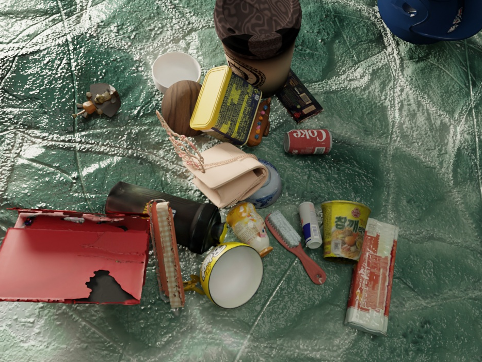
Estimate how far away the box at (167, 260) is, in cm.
81.1
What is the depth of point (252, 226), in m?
0.88
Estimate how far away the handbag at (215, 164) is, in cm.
86.9
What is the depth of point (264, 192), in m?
0.95
